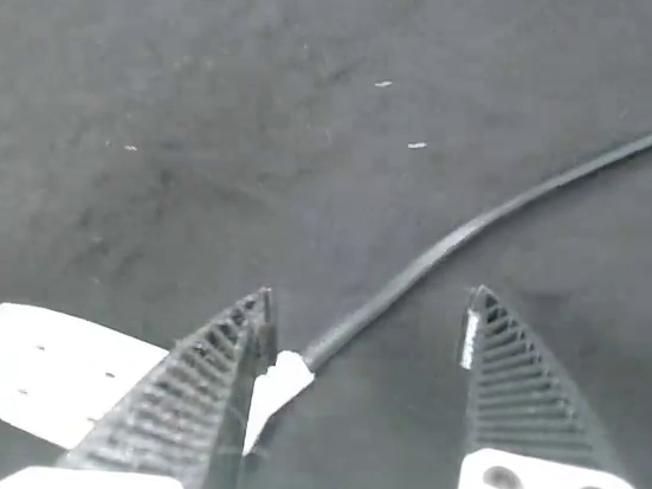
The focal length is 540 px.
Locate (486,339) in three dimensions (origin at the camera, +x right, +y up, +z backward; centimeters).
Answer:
(3.4, -2.0, -11.4)

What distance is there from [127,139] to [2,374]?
8.1 centimetres

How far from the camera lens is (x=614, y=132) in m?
0.158

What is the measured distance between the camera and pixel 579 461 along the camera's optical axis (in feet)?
0.275

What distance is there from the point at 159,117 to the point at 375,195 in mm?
78

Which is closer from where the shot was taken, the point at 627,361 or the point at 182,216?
the point at 627,361

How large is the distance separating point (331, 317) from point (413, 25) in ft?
0.320

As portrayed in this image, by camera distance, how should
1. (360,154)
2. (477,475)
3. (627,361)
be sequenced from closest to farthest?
(477,475) < (627,361) < (360,154)

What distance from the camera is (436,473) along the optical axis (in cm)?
14.6

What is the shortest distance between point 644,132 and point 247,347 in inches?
5.11

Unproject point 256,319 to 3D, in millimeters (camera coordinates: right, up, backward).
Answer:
(-15, -16, -116)

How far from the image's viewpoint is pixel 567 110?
0.529ft

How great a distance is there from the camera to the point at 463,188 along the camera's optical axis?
16.1cm

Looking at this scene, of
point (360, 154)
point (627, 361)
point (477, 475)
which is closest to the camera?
point (477, 475)

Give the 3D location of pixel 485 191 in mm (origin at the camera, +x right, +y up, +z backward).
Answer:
(47, 16, -160)

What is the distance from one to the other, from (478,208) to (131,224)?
10.8cm

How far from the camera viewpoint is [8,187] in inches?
7.15

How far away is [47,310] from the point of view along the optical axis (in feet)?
0.562

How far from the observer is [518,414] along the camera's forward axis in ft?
0.306

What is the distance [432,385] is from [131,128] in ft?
0.414

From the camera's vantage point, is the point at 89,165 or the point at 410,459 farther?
the point at 89,165

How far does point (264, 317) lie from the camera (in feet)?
0.387
